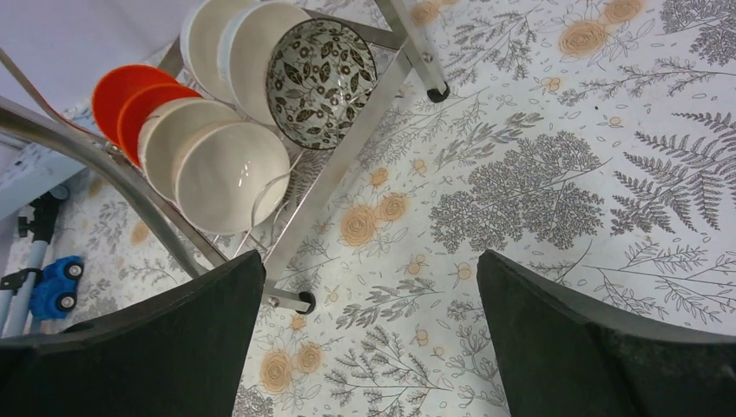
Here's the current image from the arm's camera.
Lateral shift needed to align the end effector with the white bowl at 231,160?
left by 0.140 m
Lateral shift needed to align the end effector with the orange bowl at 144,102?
left by 0.249 m
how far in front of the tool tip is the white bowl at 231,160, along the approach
about 0.198 m
